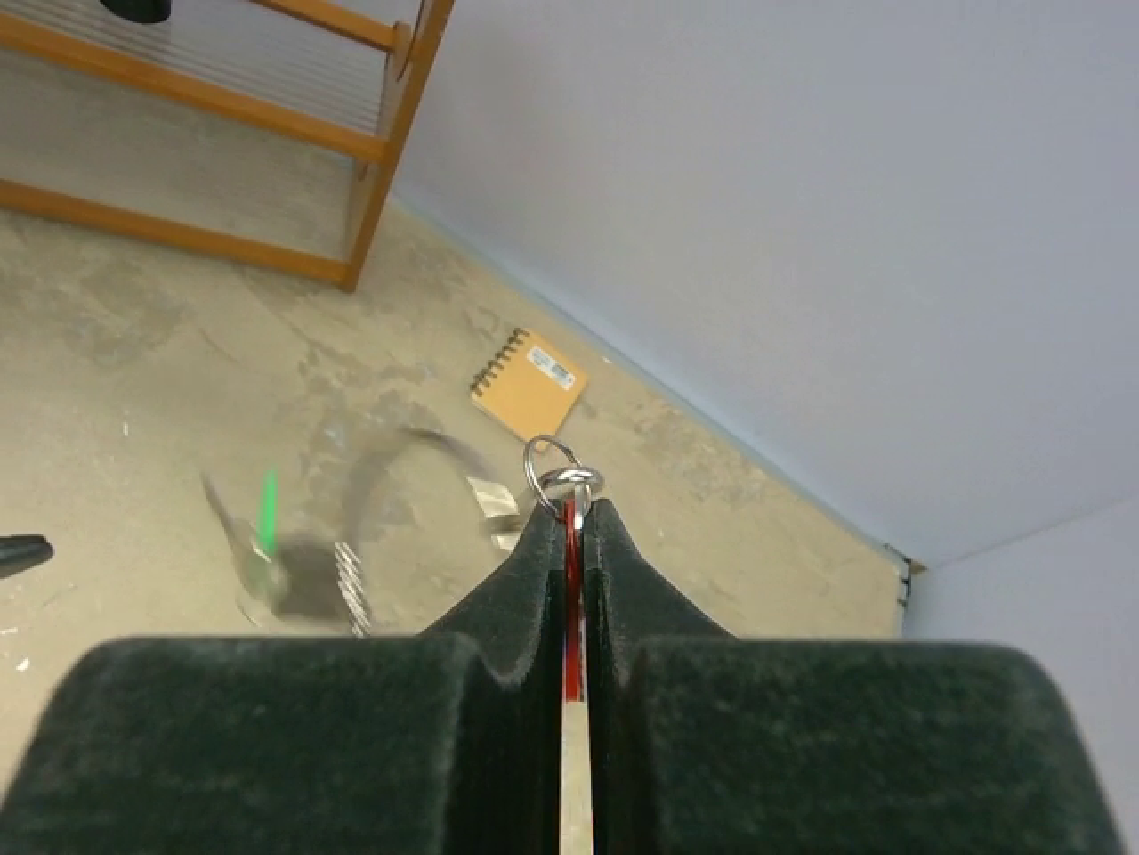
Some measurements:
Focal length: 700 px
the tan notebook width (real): 8.4 cm
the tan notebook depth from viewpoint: 64.0 cm
